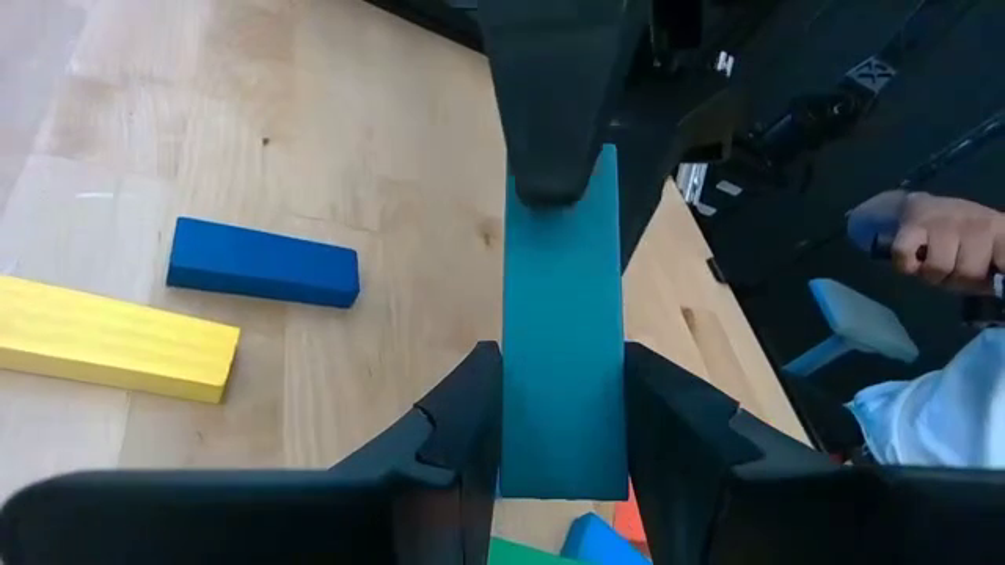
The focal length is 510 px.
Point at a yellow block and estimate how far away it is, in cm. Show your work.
Pixel: (79, 336)
Opposite edges: (104, 383), (120, 301)
Size in the image = sqrt((120 - 104)^2 + (383 - 301)^2) = 84 px
True size ≈ 2.6 cm
Distance from the camera = focal length * true size / size in the image = 510 * 2.6 / 84 = 15.8 cm
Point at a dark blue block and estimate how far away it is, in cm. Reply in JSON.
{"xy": [591, 542], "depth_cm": 21.2}
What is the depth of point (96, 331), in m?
0.16
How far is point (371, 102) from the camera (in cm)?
32.3
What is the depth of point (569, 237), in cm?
10.3
